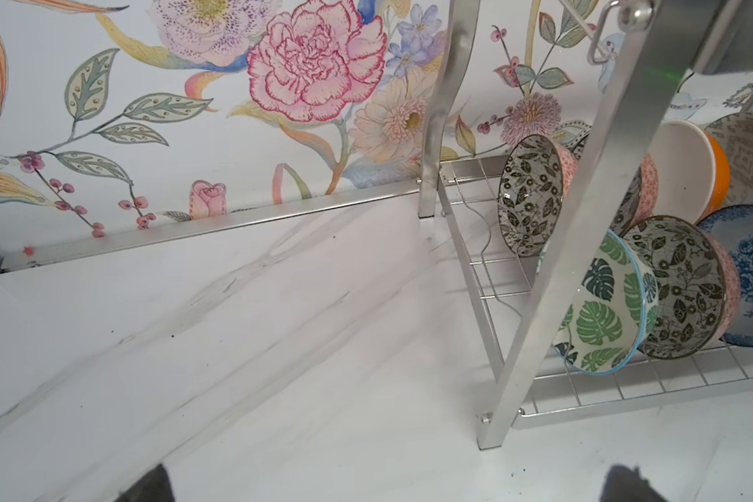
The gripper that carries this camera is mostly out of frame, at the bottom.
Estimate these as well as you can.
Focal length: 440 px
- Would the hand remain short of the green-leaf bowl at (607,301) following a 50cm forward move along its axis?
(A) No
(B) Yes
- (A)
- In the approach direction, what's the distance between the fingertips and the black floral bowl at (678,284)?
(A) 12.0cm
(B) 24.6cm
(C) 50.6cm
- (B)
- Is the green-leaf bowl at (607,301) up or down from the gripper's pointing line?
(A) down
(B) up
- (A)
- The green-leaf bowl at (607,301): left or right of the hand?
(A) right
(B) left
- (A)
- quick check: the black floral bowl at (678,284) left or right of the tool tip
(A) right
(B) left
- (A)
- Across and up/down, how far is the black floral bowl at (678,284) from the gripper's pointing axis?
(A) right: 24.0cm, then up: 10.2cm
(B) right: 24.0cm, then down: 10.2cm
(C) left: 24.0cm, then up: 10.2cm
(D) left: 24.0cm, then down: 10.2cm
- (B)
